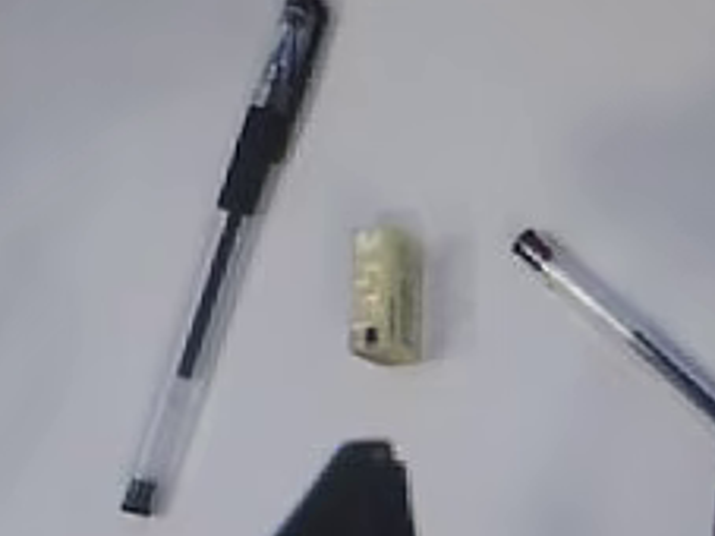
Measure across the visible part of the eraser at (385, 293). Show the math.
Real size ≈ 3.6 cm
Endpoints: (385, 222), (385, 364)
Size in pixels = 364 - 222 = 142 px
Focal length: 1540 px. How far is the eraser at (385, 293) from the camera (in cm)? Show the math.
Distance from the camera = focal length * real size / size in pixels = 1540 * 3.6 / 142 = 39.0 cm
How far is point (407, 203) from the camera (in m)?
0.418
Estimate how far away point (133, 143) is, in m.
0.448
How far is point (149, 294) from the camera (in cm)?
43.3
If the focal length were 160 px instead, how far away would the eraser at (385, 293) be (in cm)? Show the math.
Distance from the camera = focal length * real size / size in pixels = 160 * 3.6 / 142 = 4.1 cm
